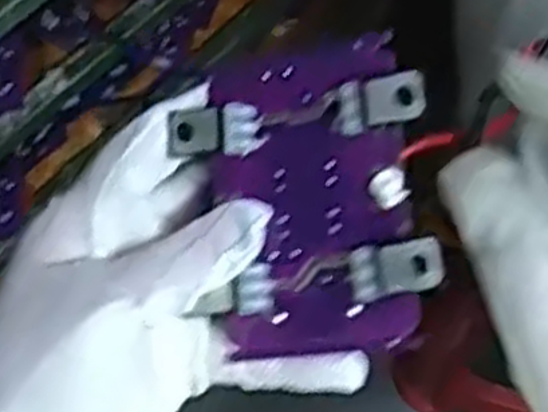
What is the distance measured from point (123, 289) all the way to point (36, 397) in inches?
1.54

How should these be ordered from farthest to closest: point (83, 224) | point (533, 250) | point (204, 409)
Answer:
1. point (204, 409)
2. point (83, 224)
3. point (533, 250)

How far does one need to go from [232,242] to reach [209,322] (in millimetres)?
32

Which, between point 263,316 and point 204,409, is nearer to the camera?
point 263,316

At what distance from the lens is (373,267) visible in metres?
0.302

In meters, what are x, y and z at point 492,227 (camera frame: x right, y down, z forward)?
(0.064, 0.006, 0.289)

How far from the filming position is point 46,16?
79.3cm

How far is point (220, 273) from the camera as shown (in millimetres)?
316

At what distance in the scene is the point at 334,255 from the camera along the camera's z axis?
1.025 ft

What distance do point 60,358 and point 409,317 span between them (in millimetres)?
104

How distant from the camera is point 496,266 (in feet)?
0.942

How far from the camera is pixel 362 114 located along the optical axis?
30.9 cm

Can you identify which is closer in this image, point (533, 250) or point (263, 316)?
point (533, 250)

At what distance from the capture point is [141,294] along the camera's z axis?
29.6cm

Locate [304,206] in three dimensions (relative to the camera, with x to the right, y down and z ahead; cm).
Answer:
(1.0, 0.0, 32.0)

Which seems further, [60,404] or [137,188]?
[137,188]

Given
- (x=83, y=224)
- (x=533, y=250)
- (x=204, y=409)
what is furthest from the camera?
(x=204, y=409)

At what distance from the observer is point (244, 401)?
1.370 metres

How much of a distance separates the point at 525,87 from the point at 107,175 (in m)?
0.133

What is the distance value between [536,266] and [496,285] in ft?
0.042

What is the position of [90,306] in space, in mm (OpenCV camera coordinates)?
(-52, 29, 287)

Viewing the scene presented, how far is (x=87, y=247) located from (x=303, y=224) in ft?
0.224

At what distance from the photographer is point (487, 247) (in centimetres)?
28.8
